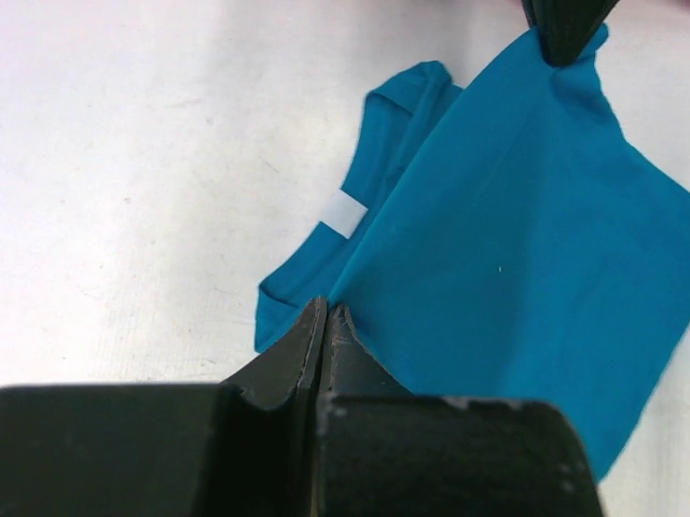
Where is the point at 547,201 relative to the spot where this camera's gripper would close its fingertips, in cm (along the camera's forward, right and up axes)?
(9.0, 12.1, 5.2)

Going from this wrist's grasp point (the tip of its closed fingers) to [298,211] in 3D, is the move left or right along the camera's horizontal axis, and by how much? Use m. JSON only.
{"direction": "left", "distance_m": 0.027}

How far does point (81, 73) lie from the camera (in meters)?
0.336

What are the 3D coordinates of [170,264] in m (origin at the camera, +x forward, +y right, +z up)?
(0.307, -0.125, -0.001)

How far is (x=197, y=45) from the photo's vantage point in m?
0.327

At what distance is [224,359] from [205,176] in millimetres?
134

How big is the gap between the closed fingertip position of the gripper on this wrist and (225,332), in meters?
0.169

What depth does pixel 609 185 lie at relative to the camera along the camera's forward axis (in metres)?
0.260

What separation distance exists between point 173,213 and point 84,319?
0.334 ft

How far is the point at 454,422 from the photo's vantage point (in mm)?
32

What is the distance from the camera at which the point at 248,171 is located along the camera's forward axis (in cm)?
30.9

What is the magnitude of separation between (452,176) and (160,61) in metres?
0.269

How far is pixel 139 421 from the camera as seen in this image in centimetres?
3.2

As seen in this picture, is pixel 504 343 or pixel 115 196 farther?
pixel 115 196

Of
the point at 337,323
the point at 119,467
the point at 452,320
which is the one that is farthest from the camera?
the point at 452,320

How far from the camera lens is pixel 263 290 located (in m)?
0.296

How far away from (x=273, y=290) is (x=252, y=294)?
15 mm

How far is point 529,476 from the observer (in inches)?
1.16

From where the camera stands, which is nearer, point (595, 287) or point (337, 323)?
point (337, 323)

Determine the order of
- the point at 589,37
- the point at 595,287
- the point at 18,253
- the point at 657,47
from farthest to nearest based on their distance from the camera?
the point at 18,253 → the point at 657,47 → the point at 595,287 → the point at 589,37

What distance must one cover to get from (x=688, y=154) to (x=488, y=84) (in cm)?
19.3

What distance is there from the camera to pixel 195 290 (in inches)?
11.93

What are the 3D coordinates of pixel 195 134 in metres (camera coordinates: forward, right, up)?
(0.317, -0.111, 0.097)

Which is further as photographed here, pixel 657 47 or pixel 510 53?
pixel 657 47

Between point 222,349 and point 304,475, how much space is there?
24.7cm

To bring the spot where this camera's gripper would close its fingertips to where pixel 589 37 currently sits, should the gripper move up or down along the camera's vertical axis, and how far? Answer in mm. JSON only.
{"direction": "up", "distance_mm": 112}

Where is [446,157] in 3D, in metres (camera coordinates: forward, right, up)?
(0.179, 0.044, 0.045)
